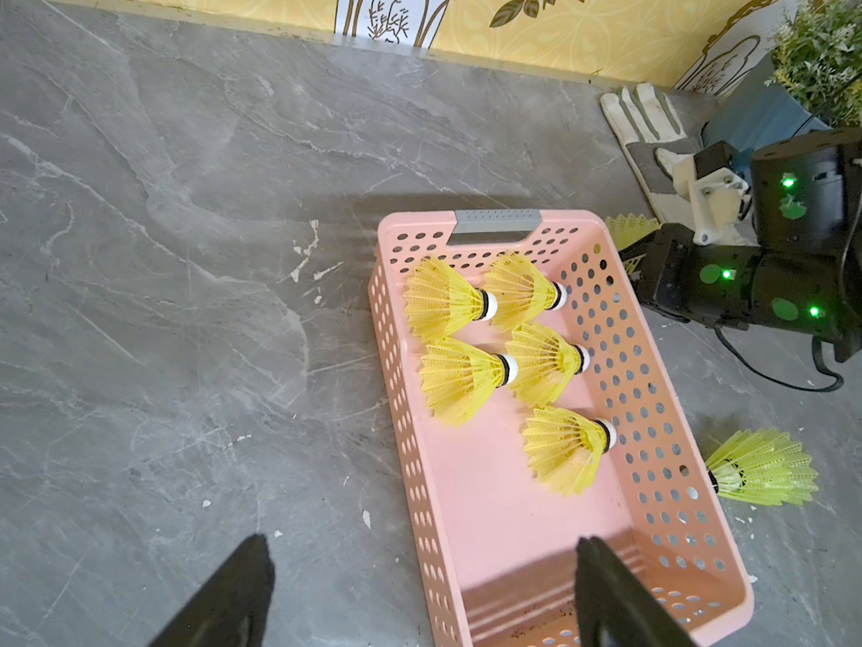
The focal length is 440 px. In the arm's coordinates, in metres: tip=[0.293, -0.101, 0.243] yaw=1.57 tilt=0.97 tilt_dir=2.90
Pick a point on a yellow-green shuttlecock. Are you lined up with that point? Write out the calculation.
Yellow-green shuttlecock: at (758, 467)
Going straight down, the gripper lands at: (303, 549)
Gap right in the image ≈ 0.376 m
Gap up in the image ≈ 0.057 m
Image right, in the arm's axes = (cos(yaw), sin(yaw)) = (cos(1.57), sin(1.57)) = (0.001, 1.000)
Image up, in the arm's axes = (-sin(yaw), cos(yaw)) = (-1.000, 0.001)
Move = gap right × image right + gap up × image up = 0.376 × (0.001, 1.000) + 0.057 × (-1.000, 0.001) = (-0.057, 0.376) m
Goal = tip + move = (0.293, -0.101) + (-0.057, 0.376) = (0.236, 0.275) m
Distance to move = √((-0.057)² + 0.376²) = 0.380 m
Lined up (within 0.02 m)? 0.380 ≥ 0.02, so no
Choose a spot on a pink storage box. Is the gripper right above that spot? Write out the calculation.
Pink storage box: at (498, 533)
Going straight down, the gripper lands at: (303, 549)
Gap right in the image ≈ 0.145 m
Gap up in the image ≈ 0.009 m
Image right, in the arm's axes = (cos(yaw), sin(yaw)) = (cos(1.57), sin(1.57)) = (0.001, 1.000)
Image up, in the arm's axes = (-sin(yaw), cos(yaw)) = (-1.000, 0.001)
Move = gap right × image right + gap up × image up = 0.145 × (0.001, 1.000) + 0.009 × (-1.000, 0.001) = (-0.009, 0.145) m
Goal = tip + move = (0.293, -0.101) + (-0.009, 0.145) = (0.284, 0.044) m
Distance to move = √((-0.009)² + 0.145²) = 0.145 m
Lined up (within 0.02 m)? 0.145 ≥ 0.02, so no
